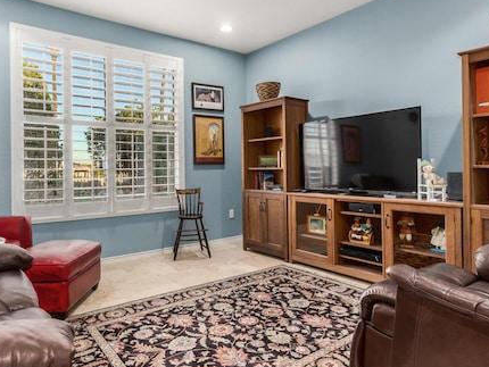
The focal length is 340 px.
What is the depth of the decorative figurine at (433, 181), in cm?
288.3
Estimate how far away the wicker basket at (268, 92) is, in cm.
426.6
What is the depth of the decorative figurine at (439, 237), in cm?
285.2
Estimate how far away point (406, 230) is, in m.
3.061
